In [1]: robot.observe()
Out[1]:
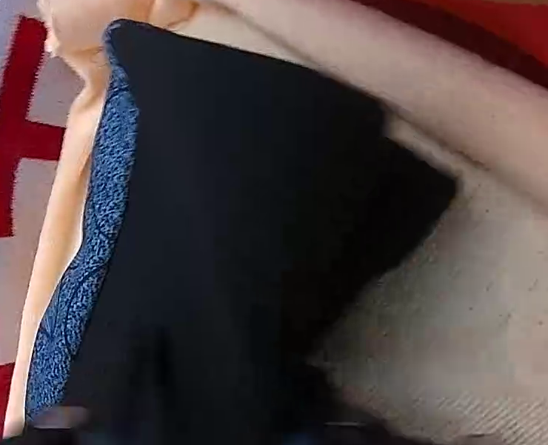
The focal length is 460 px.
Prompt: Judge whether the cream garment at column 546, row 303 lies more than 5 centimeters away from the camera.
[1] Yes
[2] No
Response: [1]

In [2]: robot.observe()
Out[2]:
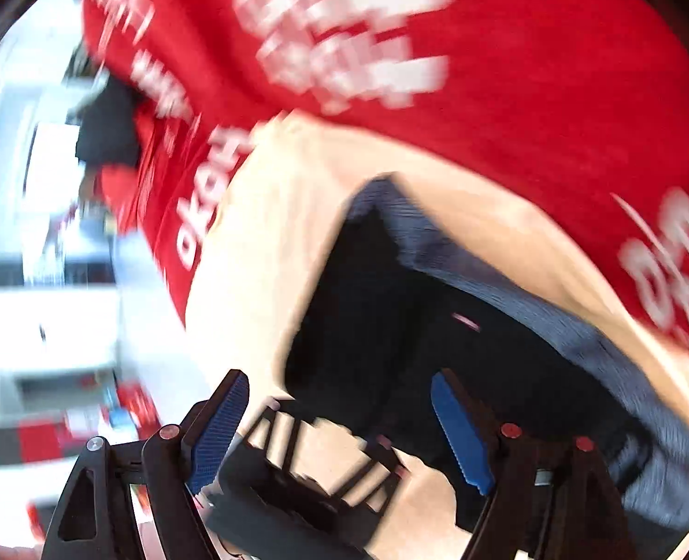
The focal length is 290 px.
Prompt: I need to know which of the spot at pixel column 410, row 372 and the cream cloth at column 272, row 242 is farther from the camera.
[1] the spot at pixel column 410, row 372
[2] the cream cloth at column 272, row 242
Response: [2]

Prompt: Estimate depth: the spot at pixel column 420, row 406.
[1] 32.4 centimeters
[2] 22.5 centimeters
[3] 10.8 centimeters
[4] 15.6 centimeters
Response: [2]

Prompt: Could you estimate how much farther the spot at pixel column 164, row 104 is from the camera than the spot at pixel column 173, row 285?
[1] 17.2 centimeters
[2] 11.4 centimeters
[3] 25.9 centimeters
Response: [1]

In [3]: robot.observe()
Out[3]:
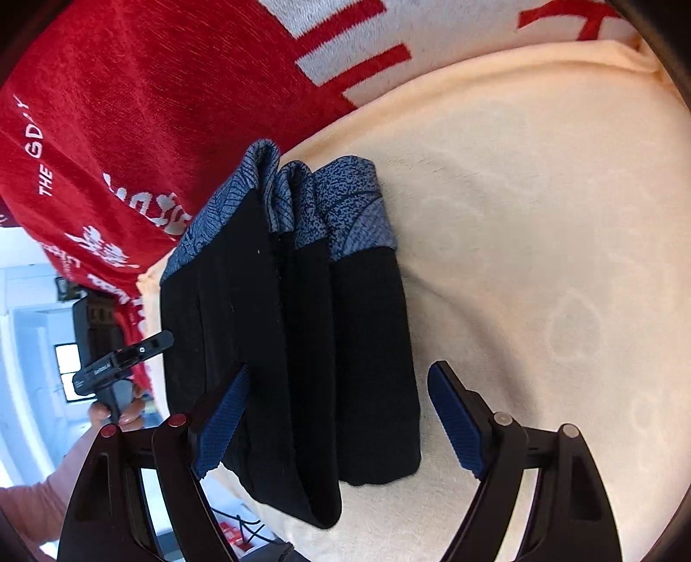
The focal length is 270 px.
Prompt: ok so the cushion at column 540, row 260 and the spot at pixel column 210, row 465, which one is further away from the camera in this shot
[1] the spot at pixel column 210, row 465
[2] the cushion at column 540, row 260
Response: [2]

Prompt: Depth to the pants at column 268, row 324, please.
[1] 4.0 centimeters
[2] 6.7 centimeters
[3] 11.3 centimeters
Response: [3]

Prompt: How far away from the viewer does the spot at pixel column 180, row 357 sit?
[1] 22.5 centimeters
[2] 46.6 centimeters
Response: [1]

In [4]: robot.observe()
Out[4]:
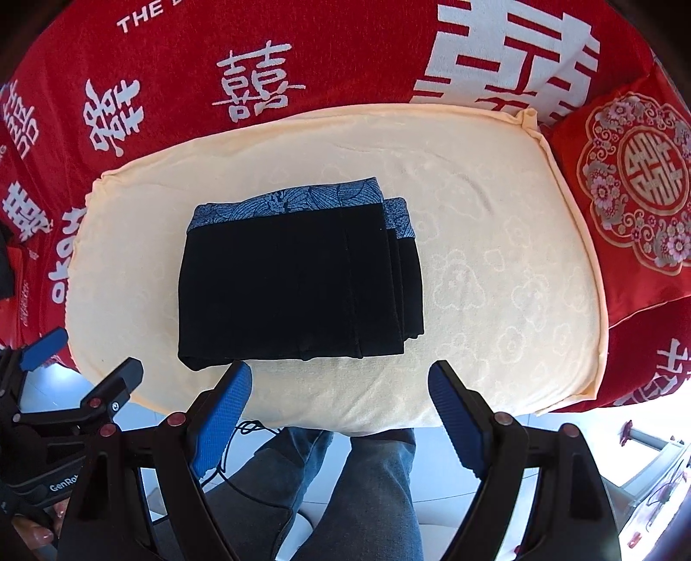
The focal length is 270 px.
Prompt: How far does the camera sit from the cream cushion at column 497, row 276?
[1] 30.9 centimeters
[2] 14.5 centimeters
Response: [1]

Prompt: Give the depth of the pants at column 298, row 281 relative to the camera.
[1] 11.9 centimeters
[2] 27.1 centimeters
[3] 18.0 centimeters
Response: [2]

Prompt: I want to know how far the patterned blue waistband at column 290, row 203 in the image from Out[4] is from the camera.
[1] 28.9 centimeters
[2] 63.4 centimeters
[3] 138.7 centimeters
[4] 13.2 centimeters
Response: [1]

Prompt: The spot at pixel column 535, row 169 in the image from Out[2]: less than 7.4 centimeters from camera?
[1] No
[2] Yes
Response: [1]

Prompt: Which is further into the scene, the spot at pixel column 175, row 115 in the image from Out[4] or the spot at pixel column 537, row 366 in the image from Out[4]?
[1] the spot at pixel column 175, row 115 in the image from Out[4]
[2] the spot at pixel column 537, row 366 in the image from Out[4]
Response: [1]

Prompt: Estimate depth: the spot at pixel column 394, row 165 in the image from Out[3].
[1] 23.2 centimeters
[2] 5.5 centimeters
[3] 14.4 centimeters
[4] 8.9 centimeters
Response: [3]

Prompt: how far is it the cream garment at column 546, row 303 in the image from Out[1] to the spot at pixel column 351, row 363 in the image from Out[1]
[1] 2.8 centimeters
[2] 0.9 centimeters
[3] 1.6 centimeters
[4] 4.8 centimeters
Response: [4]

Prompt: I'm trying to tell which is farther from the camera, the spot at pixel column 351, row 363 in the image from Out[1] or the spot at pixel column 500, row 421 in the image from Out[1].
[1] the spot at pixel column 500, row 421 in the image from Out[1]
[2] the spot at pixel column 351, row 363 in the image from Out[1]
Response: [2]

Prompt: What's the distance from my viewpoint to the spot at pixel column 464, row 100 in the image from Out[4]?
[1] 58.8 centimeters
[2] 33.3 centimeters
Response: [2]

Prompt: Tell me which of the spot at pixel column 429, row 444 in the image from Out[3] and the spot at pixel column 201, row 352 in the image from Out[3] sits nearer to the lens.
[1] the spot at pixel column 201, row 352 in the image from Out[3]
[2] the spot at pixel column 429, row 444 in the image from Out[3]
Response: [2]

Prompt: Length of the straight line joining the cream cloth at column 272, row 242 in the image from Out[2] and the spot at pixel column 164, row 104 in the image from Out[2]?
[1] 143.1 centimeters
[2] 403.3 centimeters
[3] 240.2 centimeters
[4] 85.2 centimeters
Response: [4]

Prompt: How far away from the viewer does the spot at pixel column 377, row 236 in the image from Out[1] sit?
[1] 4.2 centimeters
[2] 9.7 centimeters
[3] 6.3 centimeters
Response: [2]

